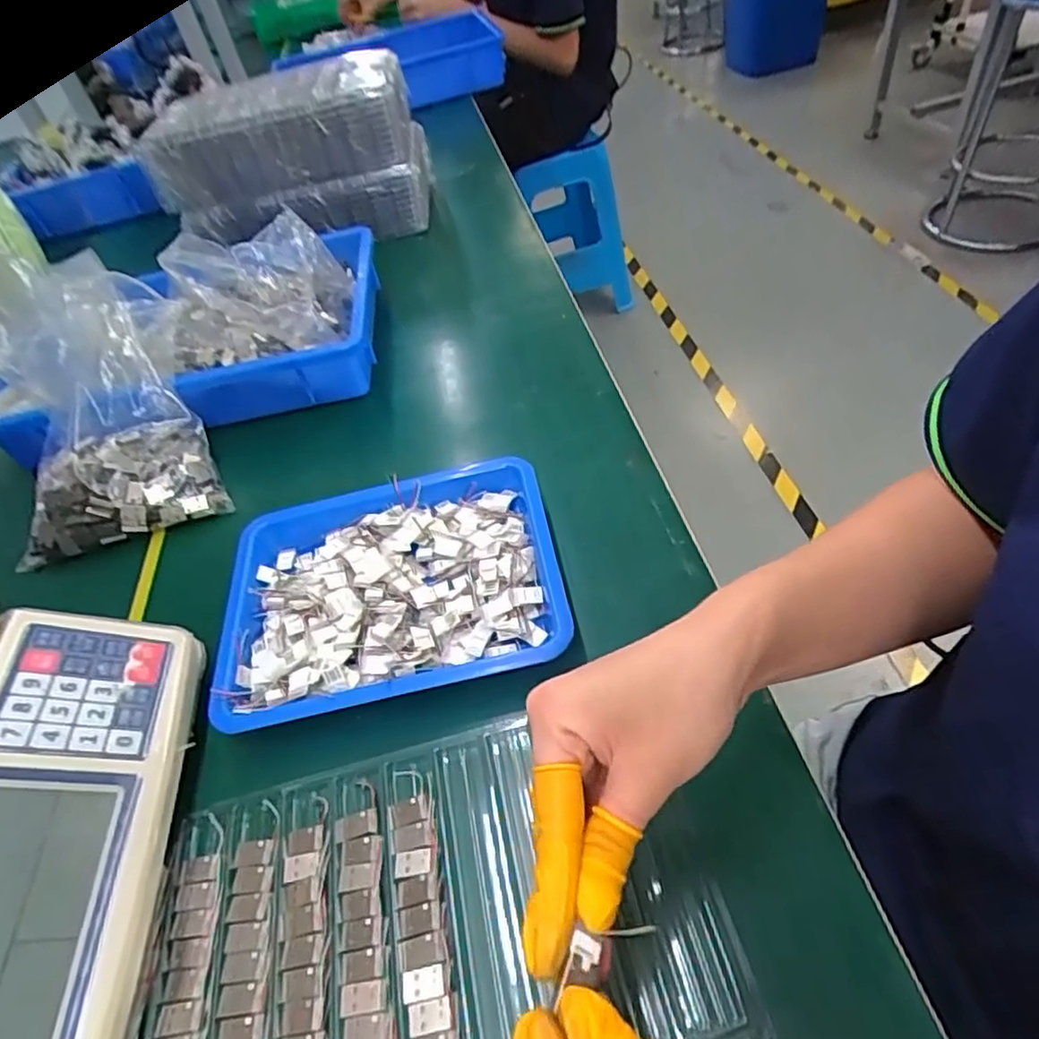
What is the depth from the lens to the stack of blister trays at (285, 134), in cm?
80.6
